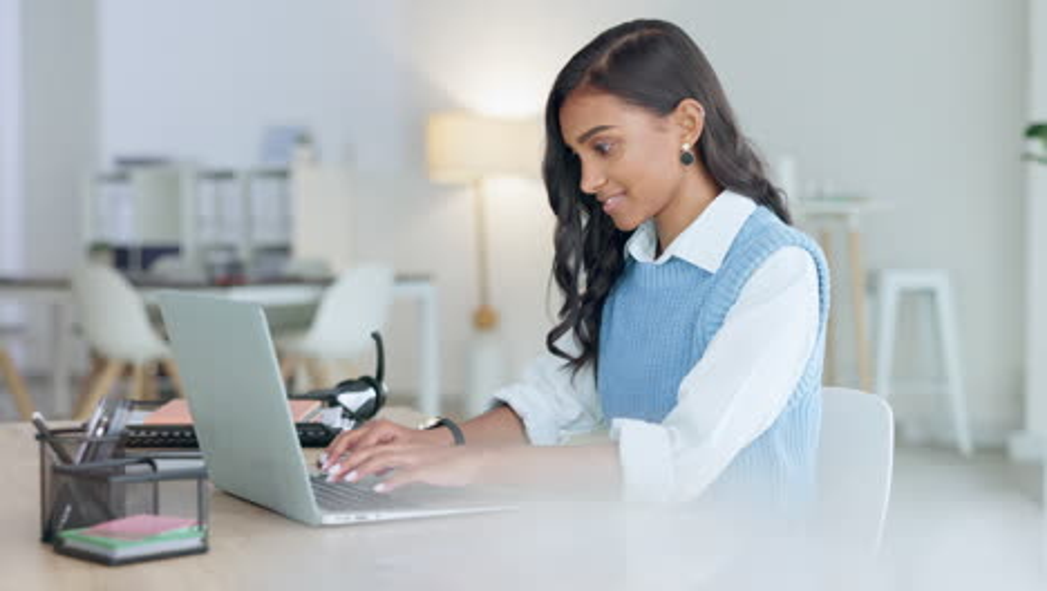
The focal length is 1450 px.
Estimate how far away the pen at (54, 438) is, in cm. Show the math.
Opposite edges: (32, 414), (73, 463)
True span parallel to the image plane ≈ 5.1 cm
Span in pixels = sqrt((73 - 32)^2 + (463 - 414)^2) = 64 px
Depth = focal length * true span / span in pixels = 1450 * 5.1 / 64 = 115.5 cm
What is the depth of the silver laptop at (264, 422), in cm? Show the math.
Opposite edges: (163, 295), (443, 514)
True span parallel to the image plane ≈ 30.9 cm
Span in pixels = sqrt((443 - 163)^2 + (514 - 295)^2) = 355 px
Depth = focal length * true span / span in pixels = 1450 * 30.9 / 355 = 126.2 cm
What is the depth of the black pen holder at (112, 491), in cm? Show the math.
Opposite edges: (40, 497), (207, 497)
True span parallel to the image plane ≈ 12.9 cm
Span in pixels = 207 - 40 = 167 px
Depth = focal length * true span / span in pixels = 1450 * 12.9 / 167 = 112.0 cm
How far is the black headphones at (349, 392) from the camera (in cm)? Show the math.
Opposite edges: (291, 400), (380, 332)
True span parallel to the image plane ≈ 12.5 cm
Span in pixels = sqrt((380 - 291)^2 + (400 - 332)^2) = 112 px
Depth = focal length * true span / span in pixels = 1450 * 12.5 / 112 = 161.8 cm
